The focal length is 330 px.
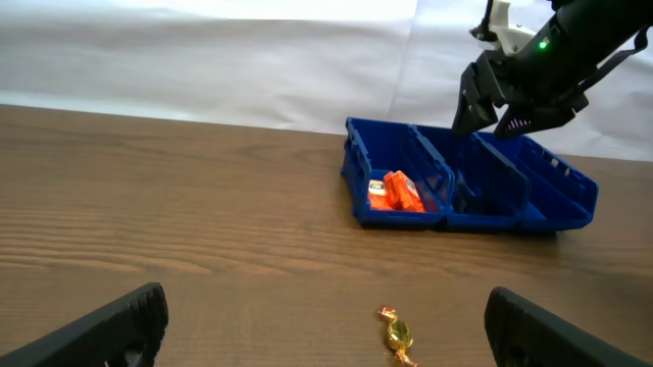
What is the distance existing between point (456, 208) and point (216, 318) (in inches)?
13.03

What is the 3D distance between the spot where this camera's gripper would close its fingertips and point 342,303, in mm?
217

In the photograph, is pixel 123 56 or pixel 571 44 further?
pixel 123 56

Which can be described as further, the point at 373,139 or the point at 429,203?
the point at 373,139

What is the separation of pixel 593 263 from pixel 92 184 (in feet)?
2.024

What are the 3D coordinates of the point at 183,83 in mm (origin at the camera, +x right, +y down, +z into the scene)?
(-229, -171, 555)

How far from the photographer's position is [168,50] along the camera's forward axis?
52.8 cm

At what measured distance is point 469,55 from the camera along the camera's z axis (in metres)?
0.562

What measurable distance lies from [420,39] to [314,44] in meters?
0.175

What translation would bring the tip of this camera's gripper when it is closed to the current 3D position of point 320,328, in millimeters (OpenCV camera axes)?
(1, 85, 179)

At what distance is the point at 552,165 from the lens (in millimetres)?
455

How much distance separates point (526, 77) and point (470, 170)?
19.8 cm

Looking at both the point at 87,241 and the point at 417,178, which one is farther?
the point at 417,178

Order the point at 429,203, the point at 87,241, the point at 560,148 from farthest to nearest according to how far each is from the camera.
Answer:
the point at 560,148
the point at 429,203
the point at 87,241

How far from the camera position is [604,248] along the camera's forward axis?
429mm

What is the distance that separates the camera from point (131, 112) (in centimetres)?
57.7

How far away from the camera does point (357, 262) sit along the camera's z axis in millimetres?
348

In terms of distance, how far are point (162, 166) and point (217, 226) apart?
5.99 inches

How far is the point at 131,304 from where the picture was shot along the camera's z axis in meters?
0.084

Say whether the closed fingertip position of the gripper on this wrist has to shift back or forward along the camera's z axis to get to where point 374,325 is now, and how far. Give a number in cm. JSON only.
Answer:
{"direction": "forward", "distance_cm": 18.8}

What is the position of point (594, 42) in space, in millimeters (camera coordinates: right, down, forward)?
(216, -112, 258)

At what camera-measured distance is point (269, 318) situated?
10.91 inches

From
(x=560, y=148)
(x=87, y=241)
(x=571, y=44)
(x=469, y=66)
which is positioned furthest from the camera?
(x=560, y=148)

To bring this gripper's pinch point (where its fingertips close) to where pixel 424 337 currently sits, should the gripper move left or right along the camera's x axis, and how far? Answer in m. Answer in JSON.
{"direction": "right", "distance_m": 0.090}

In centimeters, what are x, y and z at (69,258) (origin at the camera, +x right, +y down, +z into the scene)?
(-22.9, 6.8, 30.1)

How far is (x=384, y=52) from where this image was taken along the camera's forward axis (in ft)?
1.781

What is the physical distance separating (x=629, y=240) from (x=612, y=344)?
23.2cm
